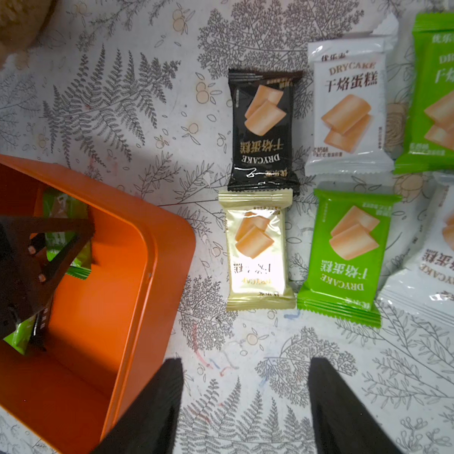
To aim at the orange storage box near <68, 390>, where should the TCP go, across and up or down (centimetres)?
Answer: 17.4 to the left, 15.7 down
Quick one: fingertip distance to the glossy cream packet near <252, 210> (centimetres)? Just the number.
Answer: 10.4
What advance is still needed to bring the fingertips level with the orange storage box (centimetres)? Just the number.
Answer: 9.2
